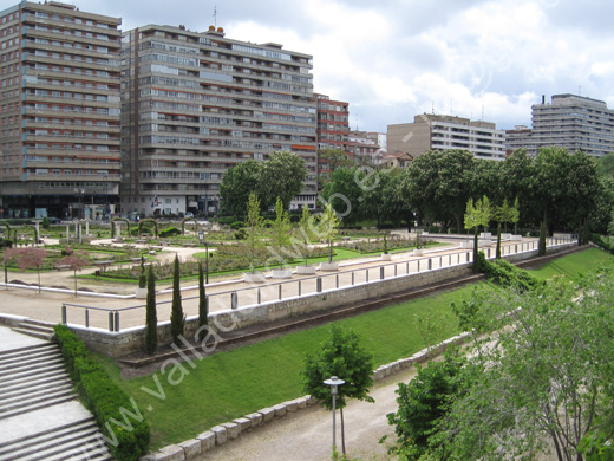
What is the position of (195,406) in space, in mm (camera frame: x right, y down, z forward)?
(-3359, 5284, 18146)

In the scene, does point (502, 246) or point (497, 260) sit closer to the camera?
point (497, 260)

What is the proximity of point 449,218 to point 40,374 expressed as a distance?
5342cm

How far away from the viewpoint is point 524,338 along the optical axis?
11.1 meters

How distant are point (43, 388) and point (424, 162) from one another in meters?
51.1

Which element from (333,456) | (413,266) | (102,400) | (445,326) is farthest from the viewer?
(413,266)

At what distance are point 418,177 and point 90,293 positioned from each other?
42487 millimetres

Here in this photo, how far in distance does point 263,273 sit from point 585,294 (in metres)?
21.4

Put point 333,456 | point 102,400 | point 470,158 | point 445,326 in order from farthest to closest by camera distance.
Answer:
point 470,158 > point 445,326 > point 102,400 > point 333,456

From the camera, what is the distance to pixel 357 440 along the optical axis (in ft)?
57.3

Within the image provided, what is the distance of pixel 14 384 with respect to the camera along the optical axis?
17.5m

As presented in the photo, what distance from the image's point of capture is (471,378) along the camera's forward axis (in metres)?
11.7

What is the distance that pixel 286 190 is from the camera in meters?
77.6

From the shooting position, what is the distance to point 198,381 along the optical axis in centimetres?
1949

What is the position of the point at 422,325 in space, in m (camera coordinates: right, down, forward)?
(4.58, 3.78, 23.85)

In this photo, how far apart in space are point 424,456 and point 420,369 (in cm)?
440

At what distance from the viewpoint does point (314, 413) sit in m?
19.4

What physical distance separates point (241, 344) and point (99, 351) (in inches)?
207

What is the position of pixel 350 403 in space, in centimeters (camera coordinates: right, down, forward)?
(147, 588, 2038)

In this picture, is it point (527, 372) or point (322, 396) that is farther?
point (322, 396)

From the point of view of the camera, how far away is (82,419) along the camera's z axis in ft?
53.9

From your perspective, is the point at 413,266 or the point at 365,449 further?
the point at 413,266

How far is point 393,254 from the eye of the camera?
44948 mm
